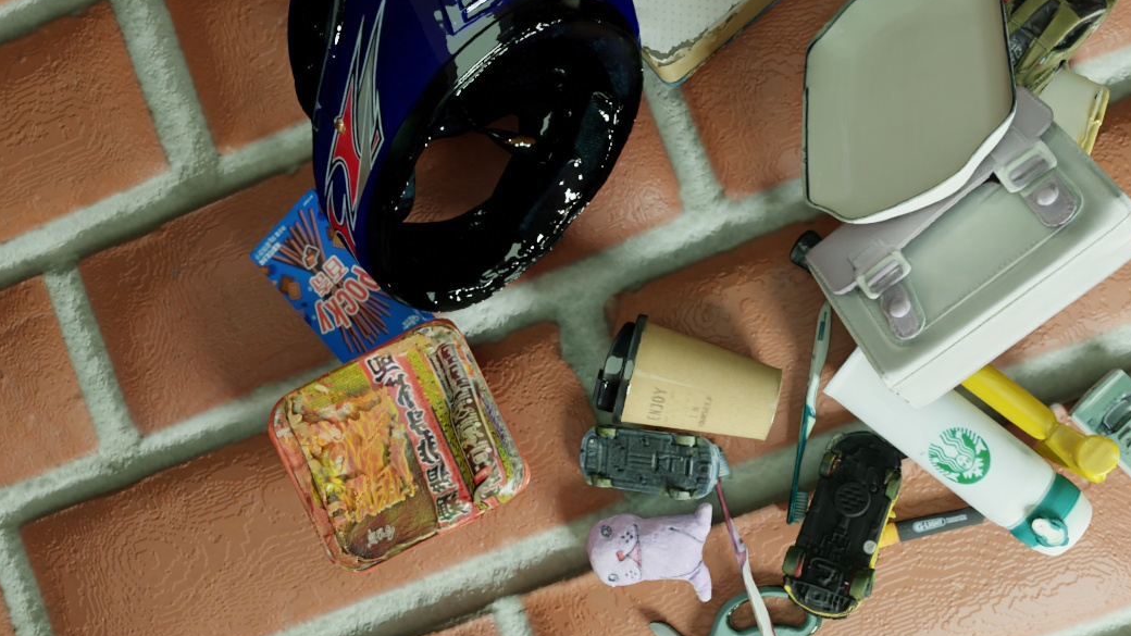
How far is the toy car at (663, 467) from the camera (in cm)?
83.7
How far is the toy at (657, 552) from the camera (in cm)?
83.5
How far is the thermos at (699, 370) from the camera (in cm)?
81.3
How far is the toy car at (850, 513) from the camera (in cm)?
80.6
